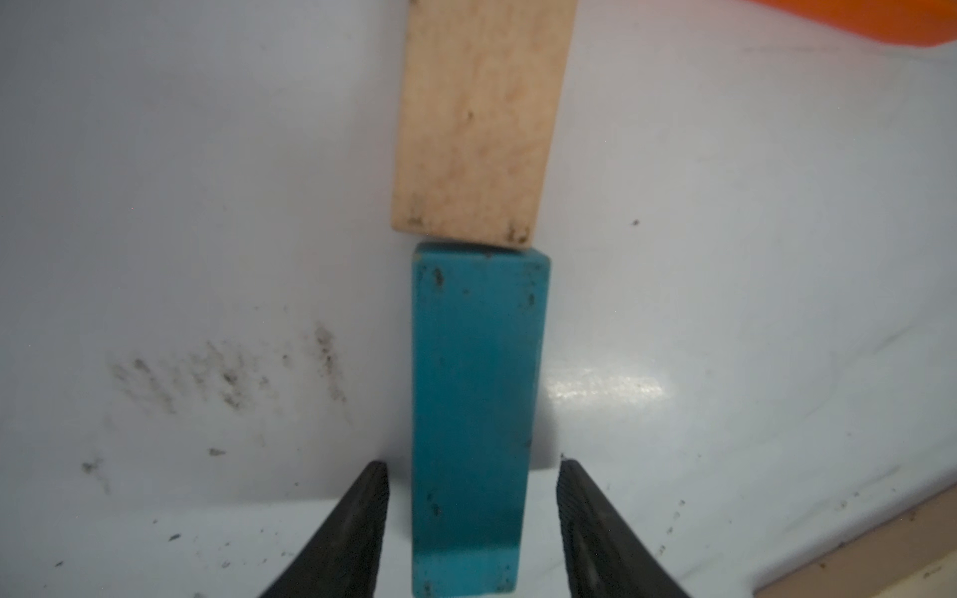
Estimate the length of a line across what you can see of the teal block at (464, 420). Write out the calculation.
True size ≈ 2.8 cm
Edges: (413, 420), (532, 420)
Apparent size = 532 - 413 = 119 px
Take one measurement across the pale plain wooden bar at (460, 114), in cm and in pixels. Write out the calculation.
True size ≈ 2.8 cm
Edges: (400, 109), (553, 124)
Apparent size = sqrt((553 - 400)^2 + (124 - 109)^2) = 154 px
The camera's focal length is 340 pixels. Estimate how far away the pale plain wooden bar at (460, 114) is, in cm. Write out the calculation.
Depth = focal length * true size / apparent size = 340 * 2.8 / 154 = 6.2 cm
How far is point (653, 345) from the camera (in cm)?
9.3
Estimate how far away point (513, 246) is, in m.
0.07
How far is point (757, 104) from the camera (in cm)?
7.8
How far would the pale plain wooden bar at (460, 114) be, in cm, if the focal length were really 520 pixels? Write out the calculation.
Depth = focal length * true size / apparent size = 520 * 2.8 / 154 = 9.5 cm
